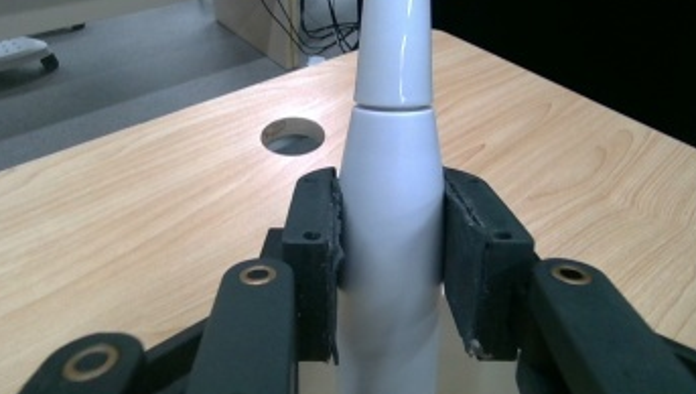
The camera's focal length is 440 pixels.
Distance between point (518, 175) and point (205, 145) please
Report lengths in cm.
I'd say 23.0 centimetres.
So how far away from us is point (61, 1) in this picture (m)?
The camera is 1.068 metres from point (61, 1).
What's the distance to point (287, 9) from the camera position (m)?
Depth: 1.484 metres.
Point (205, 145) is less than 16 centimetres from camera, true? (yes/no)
no
